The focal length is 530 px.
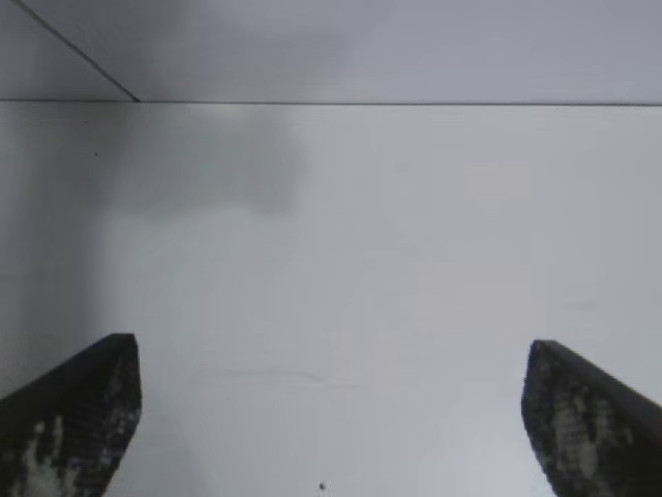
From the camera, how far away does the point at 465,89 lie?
0.370 meters

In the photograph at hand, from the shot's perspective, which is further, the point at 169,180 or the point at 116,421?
the point at 169,180

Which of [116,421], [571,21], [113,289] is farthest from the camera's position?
[113,289]

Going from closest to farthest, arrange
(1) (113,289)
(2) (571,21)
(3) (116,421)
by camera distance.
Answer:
(3) (116,421) → (2) (571,21) → (1) (113,289)

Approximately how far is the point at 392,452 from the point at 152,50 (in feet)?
0.985

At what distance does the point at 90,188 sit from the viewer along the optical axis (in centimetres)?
37.6

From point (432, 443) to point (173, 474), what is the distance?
175 millimetres

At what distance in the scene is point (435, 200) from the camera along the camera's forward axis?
0.370m

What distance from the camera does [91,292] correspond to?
1.213 feet

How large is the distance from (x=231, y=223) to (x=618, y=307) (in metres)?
0.270

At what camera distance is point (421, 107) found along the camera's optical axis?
0.381m

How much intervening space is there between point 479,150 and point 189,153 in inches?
8.05

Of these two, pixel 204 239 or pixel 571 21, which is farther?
pixel 204 239

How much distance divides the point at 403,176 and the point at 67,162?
0.780 feet

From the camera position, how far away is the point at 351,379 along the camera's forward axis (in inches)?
14.21

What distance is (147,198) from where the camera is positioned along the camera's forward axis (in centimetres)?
37.5

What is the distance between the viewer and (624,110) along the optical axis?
37.5 cm

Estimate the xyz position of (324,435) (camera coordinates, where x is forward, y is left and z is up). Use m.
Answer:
(0.358, 0.007, -0.133)

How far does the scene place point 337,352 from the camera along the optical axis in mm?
362

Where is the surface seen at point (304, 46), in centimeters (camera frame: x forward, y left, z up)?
(32.0, 1.8, 11.5)

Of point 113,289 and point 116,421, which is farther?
point 113,289

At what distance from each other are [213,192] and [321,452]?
19.3 cm

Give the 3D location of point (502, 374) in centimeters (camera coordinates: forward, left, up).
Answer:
(35.8, -11.3, -9.2)
